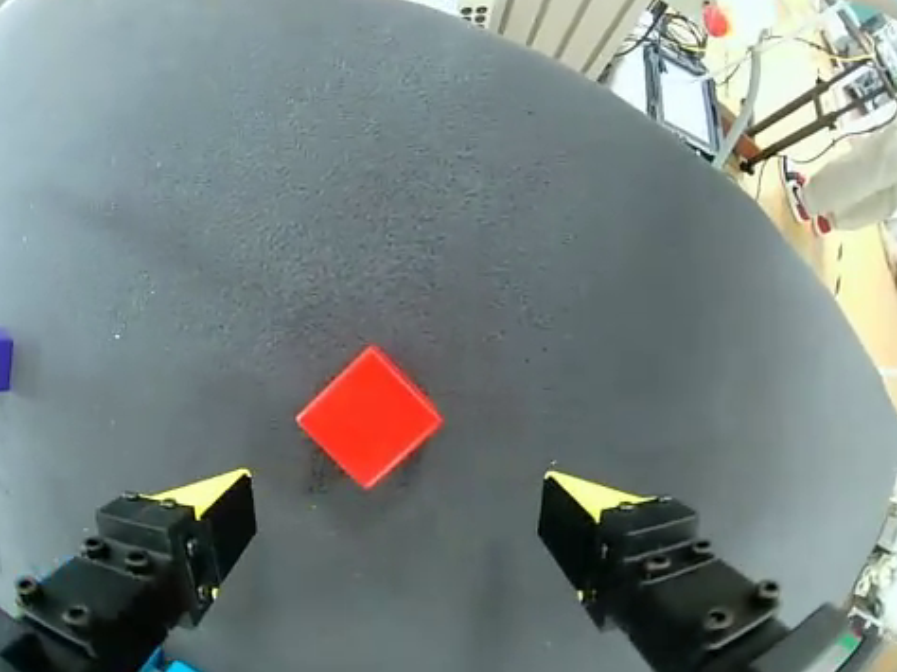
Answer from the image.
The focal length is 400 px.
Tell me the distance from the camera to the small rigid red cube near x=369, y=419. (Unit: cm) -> 10.8
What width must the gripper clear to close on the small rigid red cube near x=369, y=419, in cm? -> 3.1
